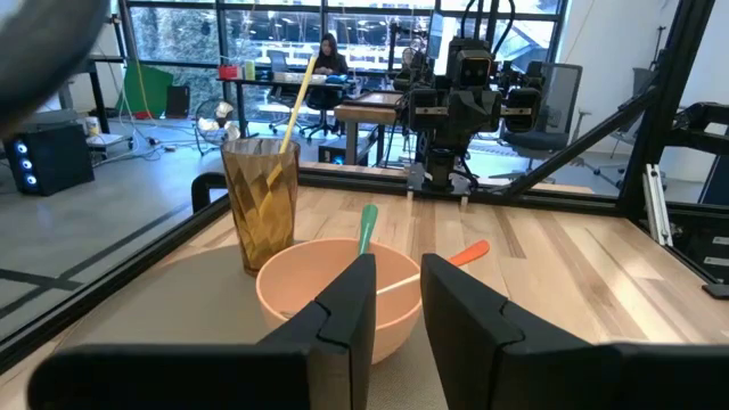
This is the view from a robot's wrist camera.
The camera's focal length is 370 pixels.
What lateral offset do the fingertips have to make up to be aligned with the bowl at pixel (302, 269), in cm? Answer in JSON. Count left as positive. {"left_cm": 7.7}
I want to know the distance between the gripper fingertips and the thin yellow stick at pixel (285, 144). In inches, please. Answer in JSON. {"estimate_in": 13.7}
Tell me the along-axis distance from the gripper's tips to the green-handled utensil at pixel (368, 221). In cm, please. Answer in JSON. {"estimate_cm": 27.1}
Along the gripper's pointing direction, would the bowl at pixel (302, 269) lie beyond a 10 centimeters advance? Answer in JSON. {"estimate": true}
